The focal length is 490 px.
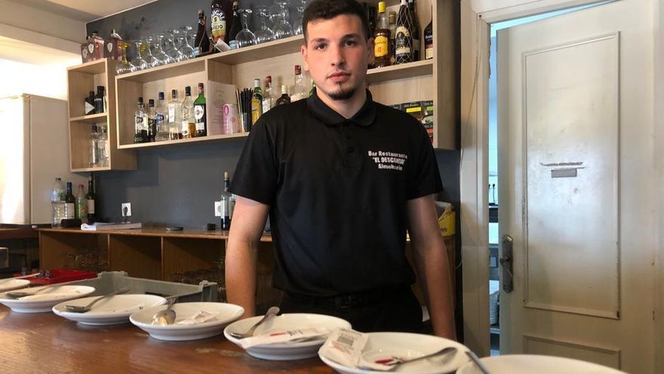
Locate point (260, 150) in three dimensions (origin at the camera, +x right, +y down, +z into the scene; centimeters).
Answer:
(-21, -10, 142)

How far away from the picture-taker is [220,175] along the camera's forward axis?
3.23 meters

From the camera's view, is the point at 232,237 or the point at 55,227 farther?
the point at 55,227

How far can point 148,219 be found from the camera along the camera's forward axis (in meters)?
3.62

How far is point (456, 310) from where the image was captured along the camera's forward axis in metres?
2.37

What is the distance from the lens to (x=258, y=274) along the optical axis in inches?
100

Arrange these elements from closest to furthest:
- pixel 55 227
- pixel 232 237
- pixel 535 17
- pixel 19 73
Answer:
1. pixel 232 237
2. pixel 535 17
3. pixel 55 227
4. pixel 19 73

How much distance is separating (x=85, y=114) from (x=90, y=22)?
2.60 feet

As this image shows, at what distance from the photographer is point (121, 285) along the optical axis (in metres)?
1.59

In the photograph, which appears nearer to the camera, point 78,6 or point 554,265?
point 554,265

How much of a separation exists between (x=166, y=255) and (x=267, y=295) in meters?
0.78

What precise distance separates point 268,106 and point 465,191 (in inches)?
45.4

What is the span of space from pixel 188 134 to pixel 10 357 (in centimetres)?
224

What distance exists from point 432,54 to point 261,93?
1038 mm

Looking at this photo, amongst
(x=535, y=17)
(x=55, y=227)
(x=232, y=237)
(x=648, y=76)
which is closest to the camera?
(x=232, y=237)

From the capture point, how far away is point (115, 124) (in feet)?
11.5

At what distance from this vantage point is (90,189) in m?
3.98

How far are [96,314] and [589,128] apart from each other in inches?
80.1

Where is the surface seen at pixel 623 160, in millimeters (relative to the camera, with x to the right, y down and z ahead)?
(1225, -111, 2057)

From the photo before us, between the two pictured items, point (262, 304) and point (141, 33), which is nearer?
point (262, 304)

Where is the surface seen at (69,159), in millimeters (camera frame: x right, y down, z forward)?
(-2083, -222, 3891)

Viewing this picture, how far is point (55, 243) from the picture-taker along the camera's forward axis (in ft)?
12.0

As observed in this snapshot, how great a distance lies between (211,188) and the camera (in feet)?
10.7
